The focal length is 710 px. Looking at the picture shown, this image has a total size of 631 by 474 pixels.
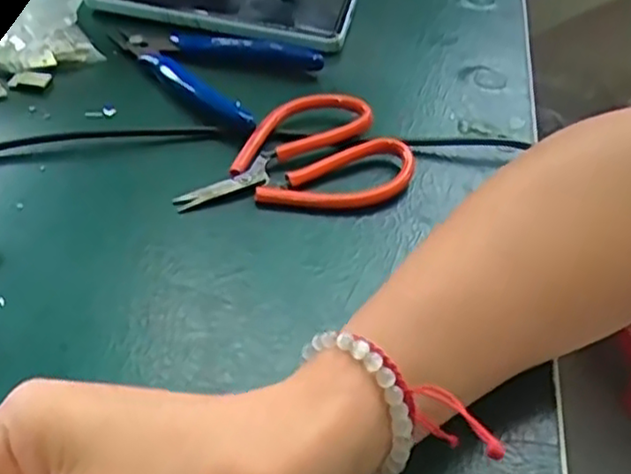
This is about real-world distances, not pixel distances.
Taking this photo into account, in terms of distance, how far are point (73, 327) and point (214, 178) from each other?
0.333ft

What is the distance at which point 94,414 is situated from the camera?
182mm

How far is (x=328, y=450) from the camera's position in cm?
18.7

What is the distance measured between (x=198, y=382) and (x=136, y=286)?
53 millimetres

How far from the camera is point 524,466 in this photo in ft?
0.810

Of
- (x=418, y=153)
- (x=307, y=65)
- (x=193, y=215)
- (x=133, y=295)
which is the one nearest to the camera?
(x=133, y=295)

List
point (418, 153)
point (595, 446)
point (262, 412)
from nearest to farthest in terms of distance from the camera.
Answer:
point (262, 412) < point (418, 153) < point (595, 446)

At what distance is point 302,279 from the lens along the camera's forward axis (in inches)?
11.96

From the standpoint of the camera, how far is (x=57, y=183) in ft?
1.100

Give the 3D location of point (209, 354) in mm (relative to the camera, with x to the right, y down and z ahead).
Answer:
(-40, 44, 269)

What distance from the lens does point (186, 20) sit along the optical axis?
17.22 inches

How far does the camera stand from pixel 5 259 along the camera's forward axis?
302mm

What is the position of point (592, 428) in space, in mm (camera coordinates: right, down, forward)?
(432, 299, 1111)

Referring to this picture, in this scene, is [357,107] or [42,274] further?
[357,107]

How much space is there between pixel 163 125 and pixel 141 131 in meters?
0.012

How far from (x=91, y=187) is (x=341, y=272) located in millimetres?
126

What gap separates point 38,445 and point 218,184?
7.02 inches

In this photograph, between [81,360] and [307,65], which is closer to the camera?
[81,360]

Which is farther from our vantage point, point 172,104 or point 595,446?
point 595,446

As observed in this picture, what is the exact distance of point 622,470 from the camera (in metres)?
1.067

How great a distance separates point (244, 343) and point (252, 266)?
40 mm

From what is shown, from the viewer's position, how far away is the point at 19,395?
188mm

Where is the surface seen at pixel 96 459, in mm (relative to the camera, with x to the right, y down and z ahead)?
(-54, 54, 173)
